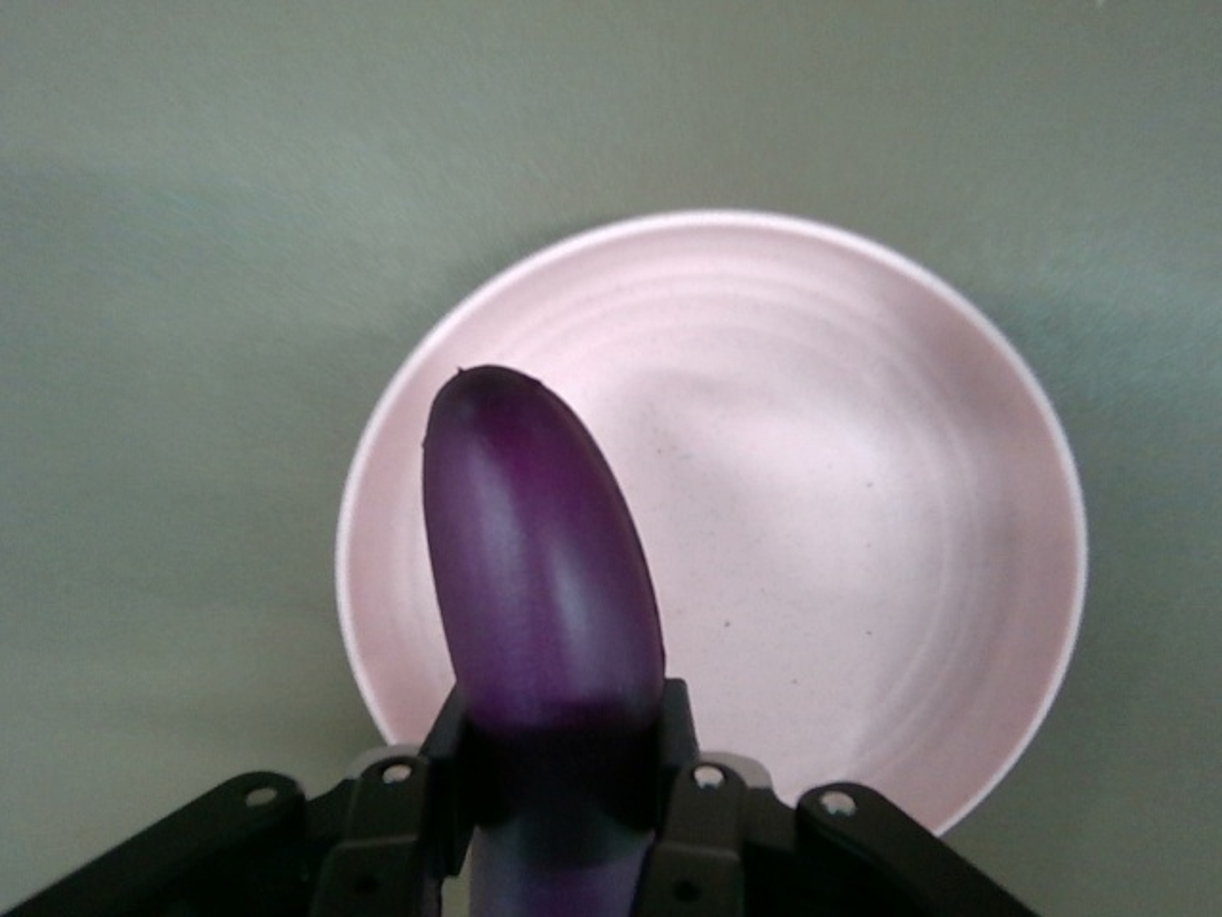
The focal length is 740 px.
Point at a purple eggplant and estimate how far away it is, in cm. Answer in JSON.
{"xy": [541, 574], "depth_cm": 11.8}
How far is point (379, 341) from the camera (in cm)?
21.2
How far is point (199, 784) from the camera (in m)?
0.25
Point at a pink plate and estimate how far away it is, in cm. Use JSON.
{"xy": [842, 459], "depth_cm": 20.6}
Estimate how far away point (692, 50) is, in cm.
19.2
